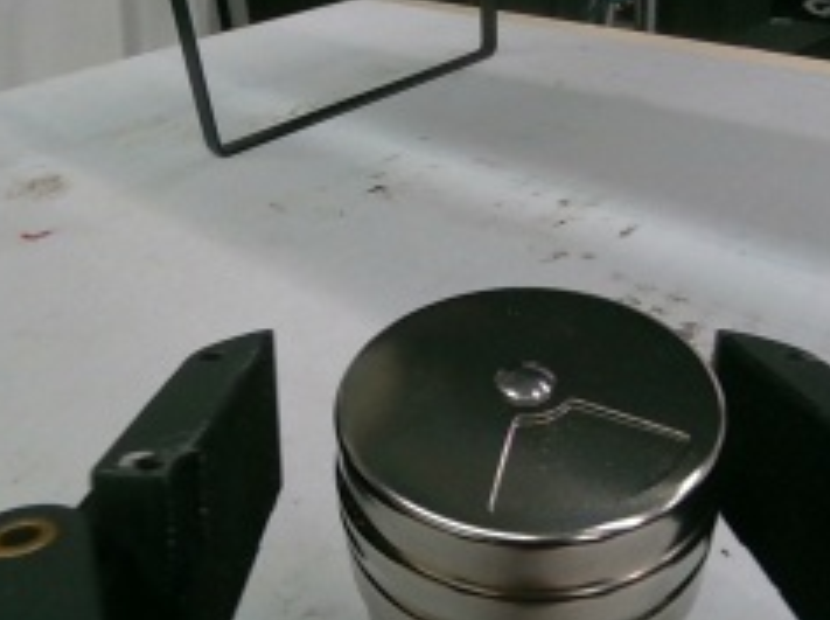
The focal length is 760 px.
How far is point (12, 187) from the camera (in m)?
0.34
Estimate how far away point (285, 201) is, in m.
0.31
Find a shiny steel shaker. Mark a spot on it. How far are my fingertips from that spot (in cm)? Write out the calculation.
Where the fingertips would meet: pixel (483, 385), depth ≈ 11.2 cm
Shiny steel shaker: pixel (530, 404), depth ≈ 7.4 cm
Forward = object depth - fingertip depth = 7.4 - 11.2 = -3.8 cm
Right of the fingertips ≈ 0.2 cm
Down from the fingertips ≈ 0.0 cm
Total distance = √(forward² + right² + down²) = √((-3.8)² + 0.2² + 0.0²) = 3.8 cm
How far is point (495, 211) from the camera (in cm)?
29.0
